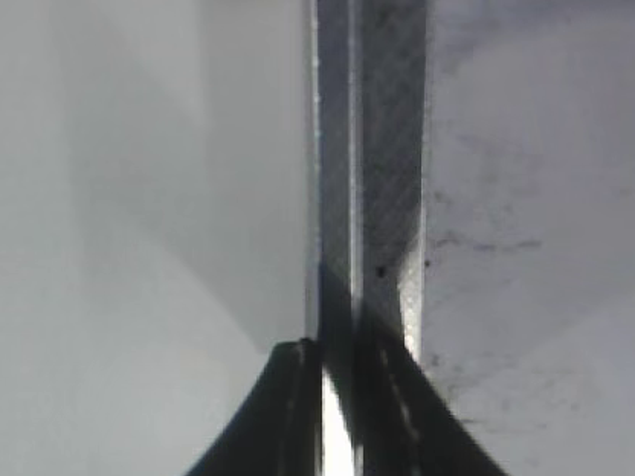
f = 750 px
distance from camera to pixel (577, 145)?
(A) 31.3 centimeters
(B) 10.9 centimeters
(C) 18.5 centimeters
B
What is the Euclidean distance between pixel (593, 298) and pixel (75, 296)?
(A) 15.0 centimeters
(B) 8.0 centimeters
B
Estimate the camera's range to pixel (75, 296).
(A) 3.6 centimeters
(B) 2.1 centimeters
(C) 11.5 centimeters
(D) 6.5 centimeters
C
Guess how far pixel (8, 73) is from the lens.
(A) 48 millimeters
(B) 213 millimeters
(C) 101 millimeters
C
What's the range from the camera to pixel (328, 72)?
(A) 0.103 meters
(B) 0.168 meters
A
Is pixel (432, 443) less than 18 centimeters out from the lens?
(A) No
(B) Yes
B
